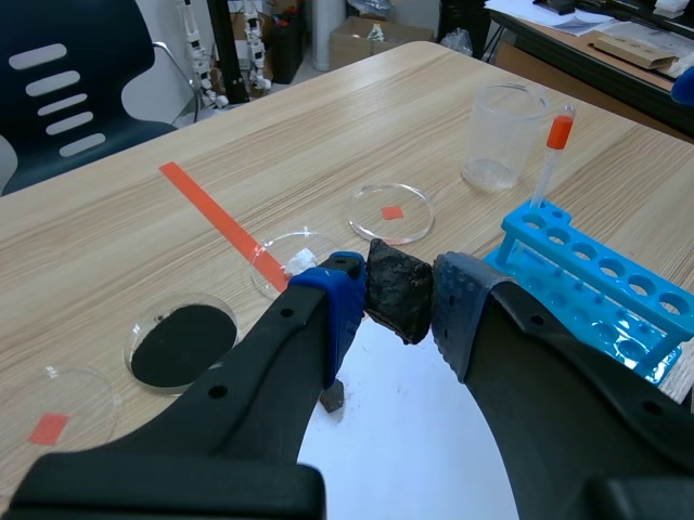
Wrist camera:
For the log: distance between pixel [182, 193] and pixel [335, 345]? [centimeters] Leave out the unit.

40.4

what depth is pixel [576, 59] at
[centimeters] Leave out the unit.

89.7

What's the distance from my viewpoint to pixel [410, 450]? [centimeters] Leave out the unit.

28.9

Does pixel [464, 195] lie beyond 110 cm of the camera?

no

